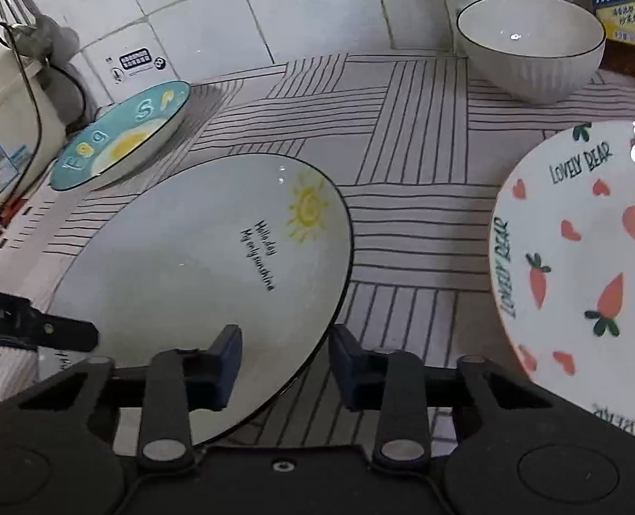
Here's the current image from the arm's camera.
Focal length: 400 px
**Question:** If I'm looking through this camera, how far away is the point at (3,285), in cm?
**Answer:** Approximately 32 centimeters.

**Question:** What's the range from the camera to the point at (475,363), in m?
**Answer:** Approximately 0.09 meters.

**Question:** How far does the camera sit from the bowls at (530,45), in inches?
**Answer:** Approximately 10 inches.

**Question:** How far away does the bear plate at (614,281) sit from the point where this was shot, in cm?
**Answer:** Approximately 15 centimeters.

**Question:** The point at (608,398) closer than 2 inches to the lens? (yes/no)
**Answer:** No.

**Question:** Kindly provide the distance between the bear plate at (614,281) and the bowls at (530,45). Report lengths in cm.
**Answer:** Approximately 21 centimeters.

